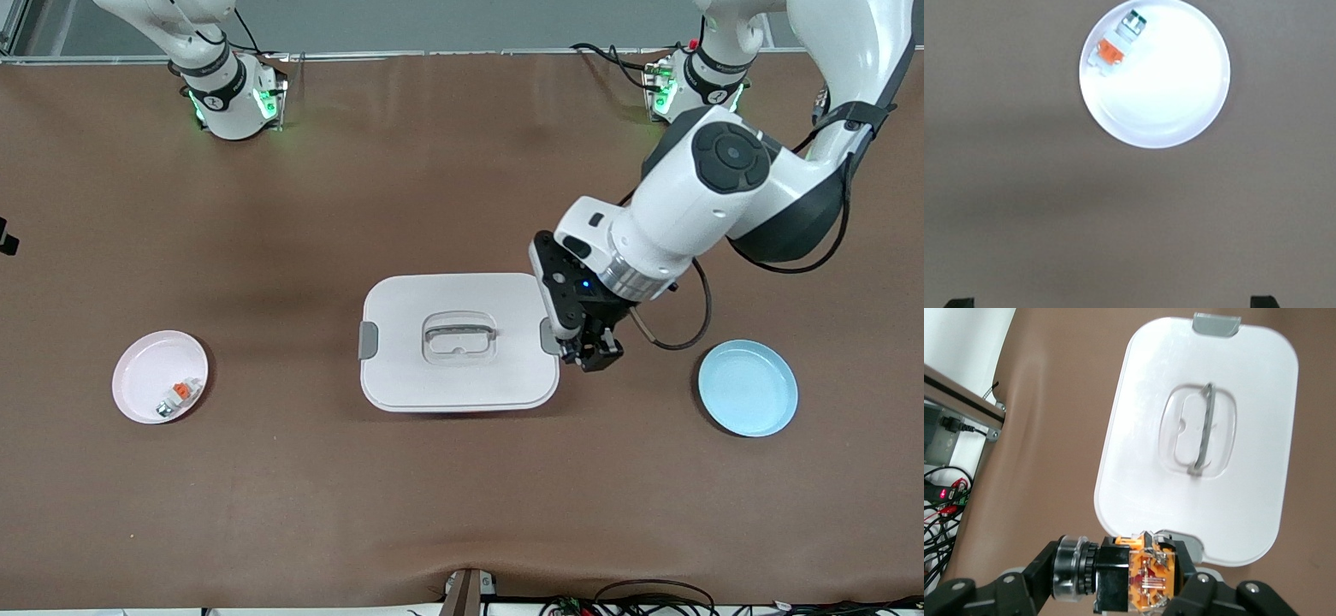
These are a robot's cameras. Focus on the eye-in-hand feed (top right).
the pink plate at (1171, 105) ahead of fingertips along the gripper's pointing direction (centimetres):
44
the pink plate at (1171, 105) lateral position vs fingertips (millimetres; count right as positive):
+50
